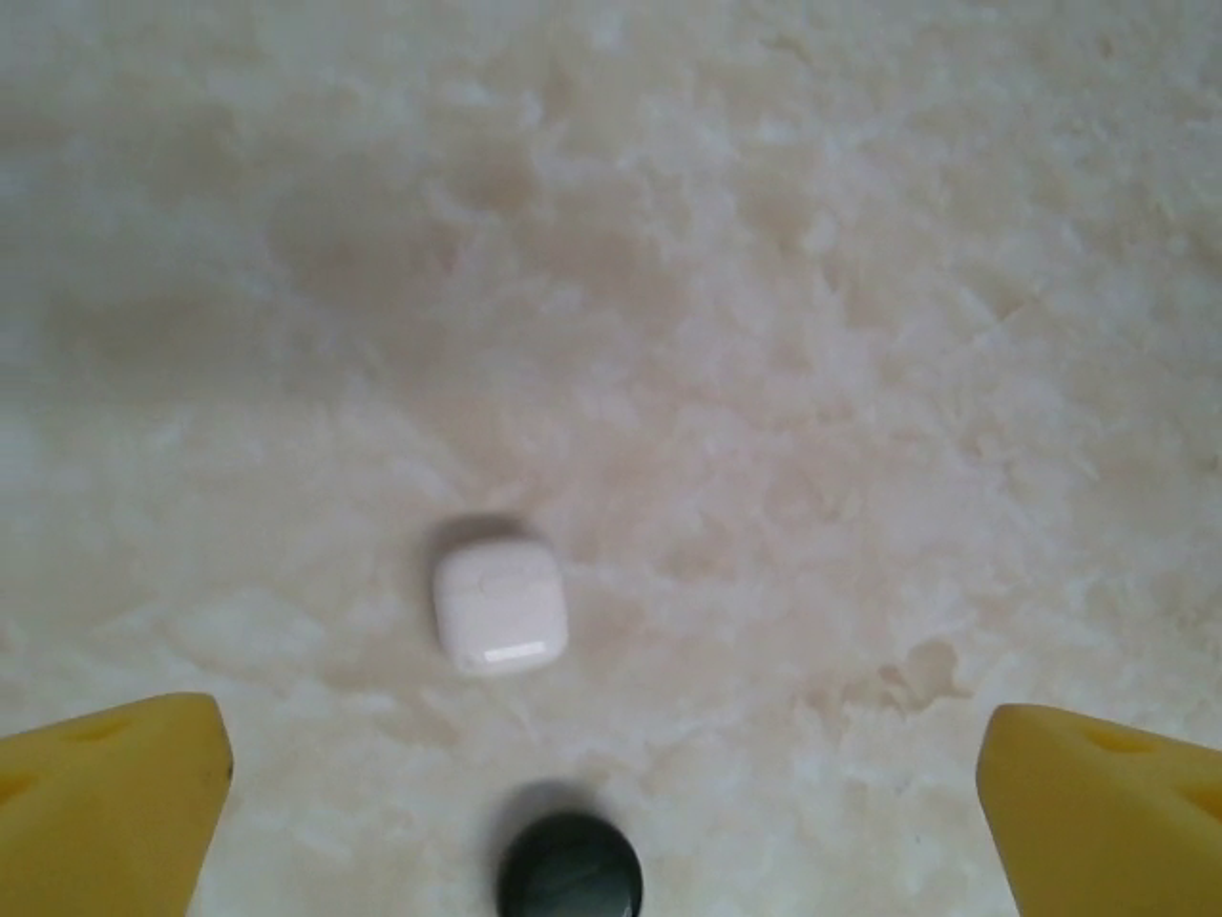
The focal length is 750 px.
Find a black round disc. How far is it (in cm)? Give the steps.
Location: (569, 872)
Endpoints: (501, 863), (638, 863)
Span in the image = 638 − 501 = 137 px
True span ≈ 4.5 cm
Distance = focal length × true span / span in the image = 750 × 4.5 / 137 = 24.6 cm
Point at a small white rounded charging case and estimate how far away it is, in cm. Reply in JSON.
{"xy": [499, 600], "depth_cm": 25.5}
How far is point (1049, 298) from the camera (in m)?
0.39
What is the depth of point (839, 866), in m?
0.29
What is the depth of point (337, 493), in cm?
26.9
